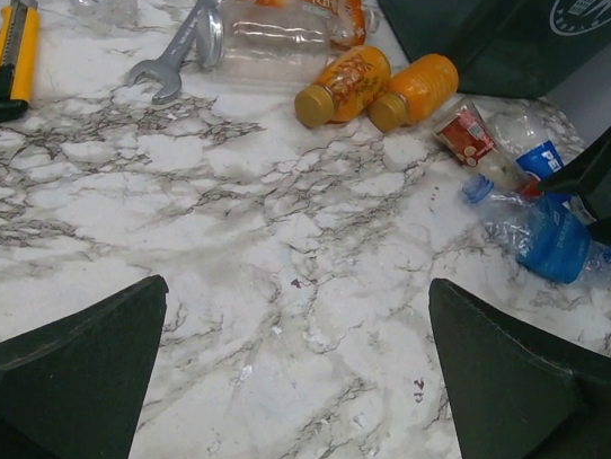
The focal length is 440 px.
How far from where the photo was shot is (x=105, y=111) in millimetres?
395

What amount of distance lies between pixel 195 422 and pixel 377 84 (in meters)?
0.38

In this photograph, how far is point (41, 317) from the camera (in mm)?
296

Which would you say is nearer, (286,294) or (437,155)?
(286,294)

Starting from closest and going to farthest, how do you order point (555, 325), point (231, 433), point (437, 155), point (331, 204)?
1. point (231, 433)
2. point (331, 204)
3. point (555, 325)
4. point (437, 155)

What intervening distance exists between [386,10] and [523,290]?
0.45 m

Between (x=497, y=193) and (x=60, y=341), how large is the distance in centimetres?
52.4

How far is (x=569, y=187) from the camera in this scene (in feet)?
1.41

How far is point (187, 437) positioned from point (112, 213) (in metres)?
0.18

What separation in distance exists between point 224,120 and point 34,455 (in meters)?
0.39

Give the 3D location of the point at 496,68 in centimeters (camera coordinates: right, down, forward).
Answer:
(25.7, -21.7, 58.5)

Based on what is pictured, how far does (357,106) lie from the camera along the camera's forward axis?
0.49m

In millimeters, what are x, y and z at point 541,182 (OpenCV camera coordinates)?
(263, -53, 482)

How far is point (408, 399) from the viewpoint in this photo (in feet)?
1.19

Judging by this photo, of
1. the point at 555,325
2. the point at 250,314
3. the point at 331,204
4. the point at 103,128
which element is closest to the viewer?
the point at 250,314

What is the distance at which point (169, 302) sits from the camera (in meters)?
0.33

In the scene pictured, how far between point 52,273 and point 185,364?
0.371 feet

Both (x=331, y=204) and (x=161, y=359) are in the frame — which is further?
(x=331, y=204)

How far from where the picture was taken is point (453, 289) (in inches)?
5.03

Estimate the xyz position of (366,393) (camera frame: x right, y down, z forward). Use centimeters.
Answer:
(5.0, 13.2, 35.3)

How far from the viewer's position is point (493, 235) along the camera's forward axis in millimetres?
505

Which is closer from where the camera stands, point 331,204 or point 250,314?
point 250,314

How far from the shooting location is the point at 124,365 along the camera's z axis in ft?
0.39
